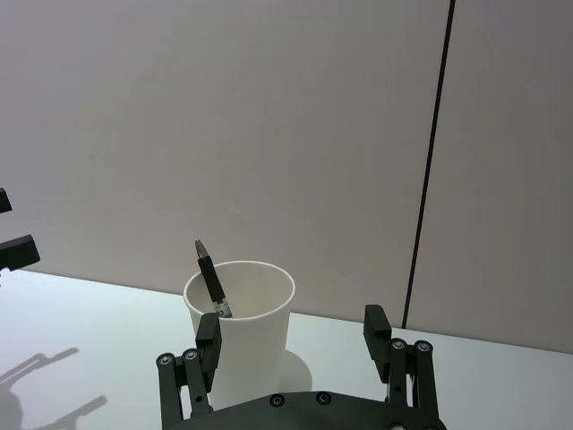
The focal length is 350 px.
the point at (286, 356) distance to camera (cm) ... 37
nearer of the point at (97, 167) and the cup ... cup
